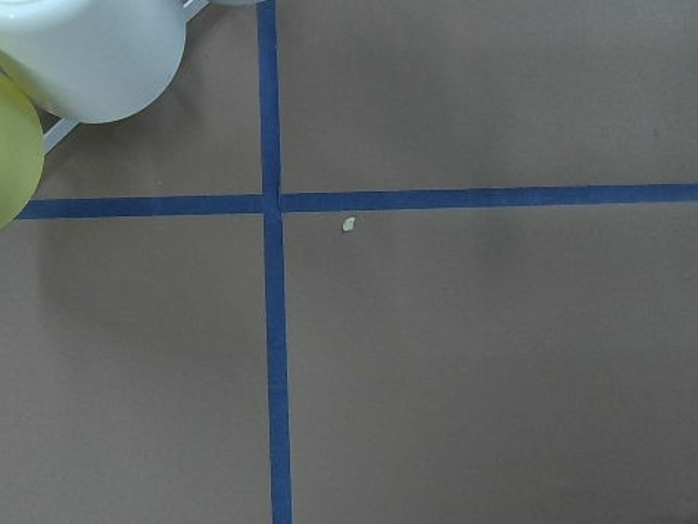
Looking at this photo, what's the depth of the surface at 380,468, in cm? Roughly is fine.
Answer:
34 centimeters
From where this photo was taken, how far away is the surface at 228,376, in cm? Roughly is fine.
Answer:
34 centimeters
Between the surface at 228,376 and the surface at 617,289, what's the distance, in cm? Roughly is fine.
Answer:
20 centimeters
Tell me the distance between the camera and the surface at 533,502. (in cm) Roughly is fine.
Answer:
35 centimeters
